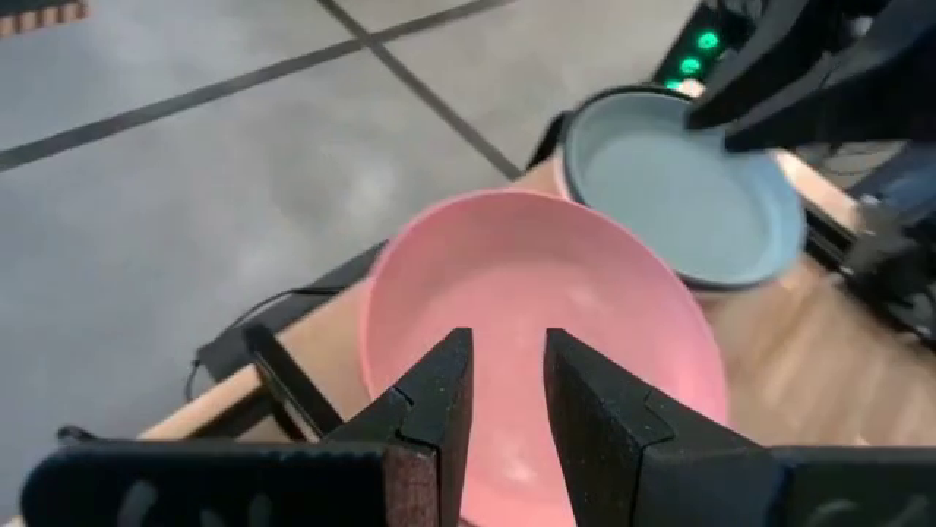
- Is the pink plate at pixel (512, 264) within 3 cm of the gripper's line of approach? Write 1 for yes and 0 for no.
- 0
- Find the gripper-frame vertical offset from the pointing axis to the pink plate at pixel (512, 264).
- down by 4.9 cm
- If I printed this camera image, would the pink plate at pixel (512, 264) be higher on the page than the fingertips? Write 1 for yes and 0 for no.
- 1
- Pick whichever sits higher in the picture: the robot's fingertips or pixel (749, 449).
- the robot's fingertips
